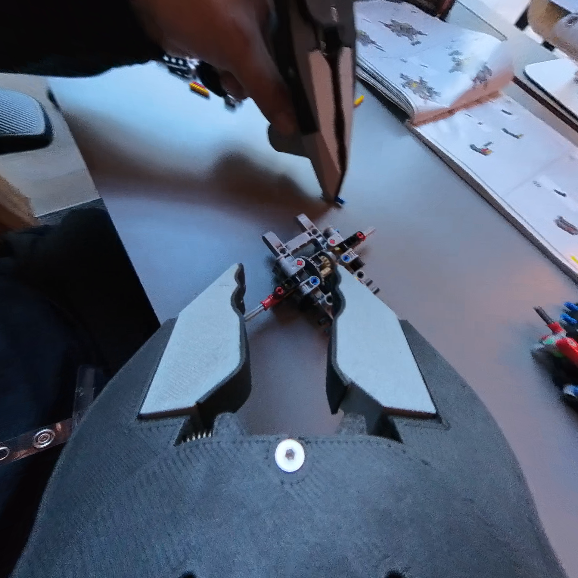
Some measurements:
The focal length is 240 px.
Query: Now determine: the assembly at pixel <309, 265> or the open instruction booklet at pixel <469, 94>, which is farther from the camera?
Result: The open instruction booklet lies farther out.
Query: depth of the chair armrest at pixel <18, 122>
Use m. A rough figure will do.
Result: Close to 0.23 meters.
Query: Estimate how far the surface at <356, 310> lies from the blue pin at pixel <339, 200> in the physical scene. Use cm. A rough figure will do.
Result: My estimate is 16 centimeters.
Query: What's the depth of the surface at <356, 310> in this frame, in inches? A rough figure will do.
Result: The camera is 4 inches from the surface at <356, 310>.
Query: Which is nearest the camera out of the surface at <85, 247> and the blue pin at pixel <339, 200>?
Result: The blue pin at pixel <339, 200> is nearer the lens.
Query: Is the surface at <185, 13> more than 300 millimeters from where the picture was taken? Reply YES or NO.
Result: NO.
